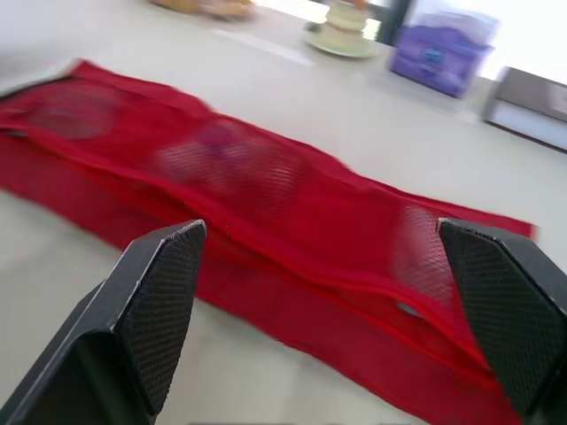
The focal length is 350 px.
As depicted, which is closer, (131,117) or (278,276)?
(278,276)

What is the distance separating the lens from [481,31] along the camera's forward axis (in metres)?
0.46

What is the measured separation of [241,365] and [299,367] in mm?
31

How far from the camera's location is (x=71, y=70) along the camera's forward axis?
0.36 m

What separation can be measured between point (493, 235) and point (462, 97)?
52.5 cm

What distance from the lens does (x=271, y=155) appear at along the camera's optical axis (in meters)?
0.28

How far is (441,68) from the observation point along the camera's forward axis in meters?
0.48

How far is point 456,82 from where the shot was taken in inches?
18.95

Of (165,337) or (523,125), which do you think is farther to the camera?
(523,125)

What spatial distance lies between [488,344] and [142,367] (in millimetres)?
73

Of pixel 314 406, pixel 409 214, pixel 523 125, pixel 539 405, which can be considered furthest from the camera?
pixel 523 125

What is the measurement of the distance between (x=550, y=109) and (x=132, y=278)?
559 millimetres

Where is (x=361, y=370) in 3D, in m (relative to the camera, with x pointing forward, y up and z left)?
(0.187, -0.086, -0.041)

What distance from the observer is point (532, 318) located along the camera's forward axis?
0.206 feet

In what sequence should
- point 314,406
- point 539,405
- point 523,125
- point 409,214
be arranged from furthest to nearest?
point 523,125, point 409,214, point 314,406, point 539,405

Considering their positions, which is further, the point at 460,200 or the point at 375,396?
the point at 460,200

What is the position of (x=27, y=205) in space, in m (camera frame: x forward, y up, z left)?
(0.232, 0.005, 0.177)

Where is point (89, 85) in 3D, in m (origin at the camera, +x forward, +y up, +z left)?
(0.339, 0.127, 0.195)

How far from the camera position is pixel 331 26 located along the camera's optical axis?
1.697 feet

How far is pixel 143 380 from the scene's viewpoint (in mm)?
62

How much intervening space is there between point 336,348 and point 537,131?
407 mm

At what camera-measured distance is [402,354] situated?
0.638 feet

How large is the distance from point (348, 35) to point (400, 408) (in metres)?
0.50
